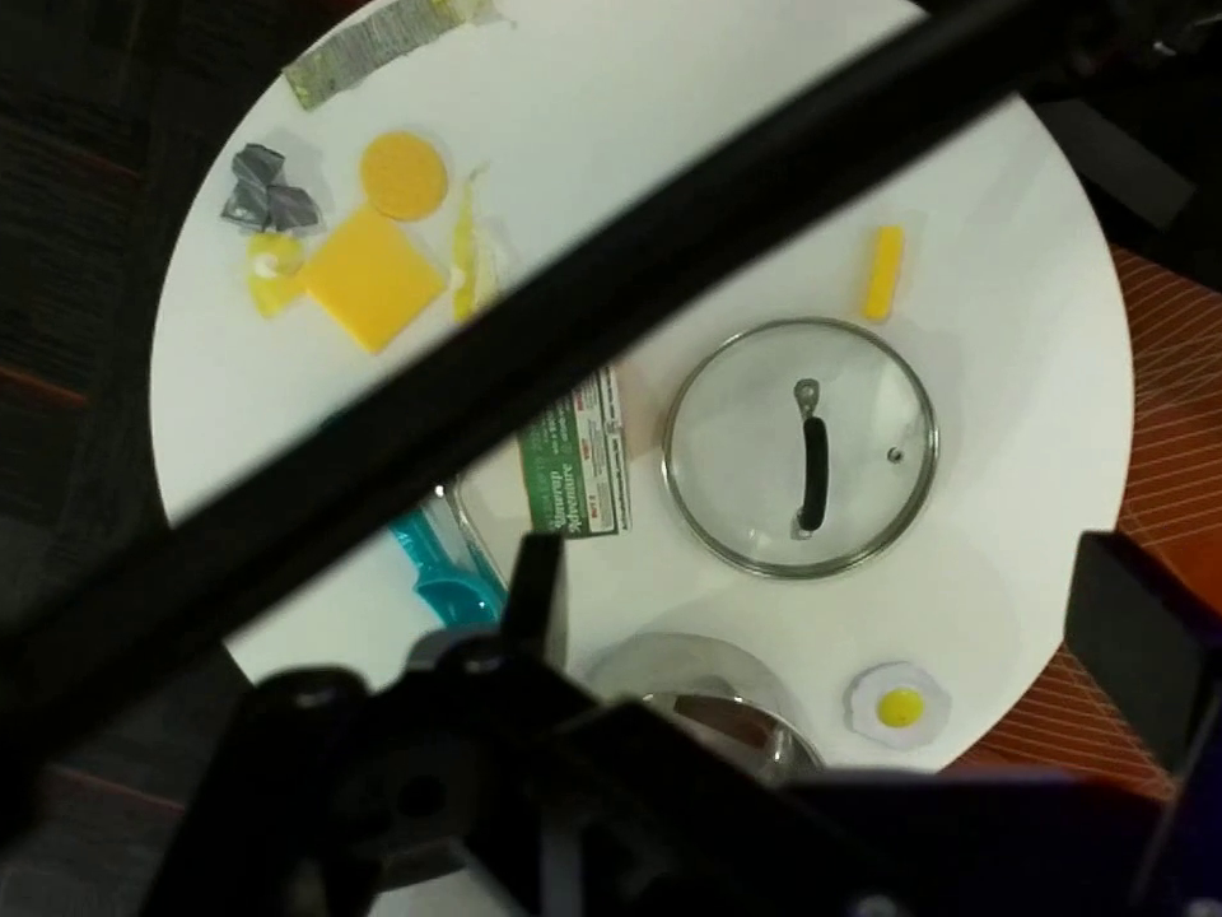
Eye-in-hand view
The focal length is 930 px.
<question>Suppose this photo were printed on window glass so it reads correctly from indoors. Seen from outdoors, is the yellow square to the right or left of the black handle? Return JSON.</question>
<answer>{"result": "right"}</answer>
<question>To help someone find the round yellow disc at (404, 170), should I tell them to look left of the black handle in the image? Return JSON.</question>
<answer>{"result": "yes"}</answer>
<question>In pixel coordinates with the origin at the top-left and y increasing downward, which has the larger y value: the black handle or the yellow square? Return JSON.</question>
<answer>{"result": "the black handle"}</answer>
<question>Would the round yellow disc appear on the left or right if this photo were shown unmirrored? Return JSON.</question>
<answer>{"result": "left"}</answer>
